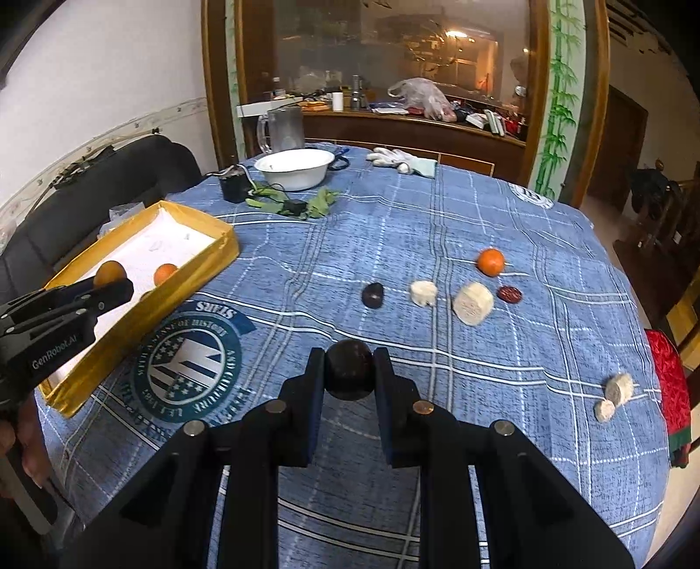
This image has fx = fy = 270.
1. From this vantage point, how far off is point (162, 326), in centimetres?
About 24.1 centimetres from the camera.
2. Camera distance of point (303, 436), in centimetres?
Its depth is about 6.4 centimetres.
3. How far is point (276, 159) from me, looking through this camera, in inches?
About 19.8 inches from the camera.
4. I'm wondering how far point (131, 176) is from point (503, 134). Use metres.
~1.464 metres
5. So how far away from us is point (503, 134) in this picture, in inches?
It's 26.8 inches away.
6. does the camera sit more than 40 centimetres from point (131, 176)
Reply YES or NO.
YES.
